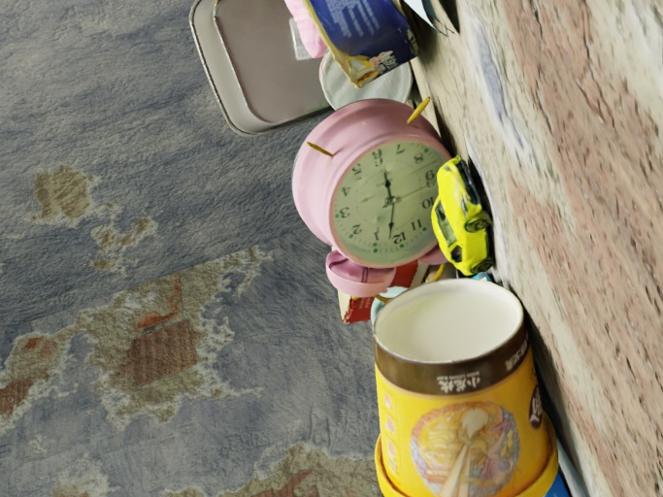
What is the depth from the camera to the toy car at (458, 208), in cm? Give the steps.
Edge pixels: (444, 163), (481, 273)
True span across the line of sight ~ 7.6 cm
Span in the image = sqrt((481 - 444)**2 + (273 - 163)**2) = 116 px
Focal length ~ 890 px
Distance = focal length * true span / span in the image = 890 * 7.6 / 116 = 58.3 cm
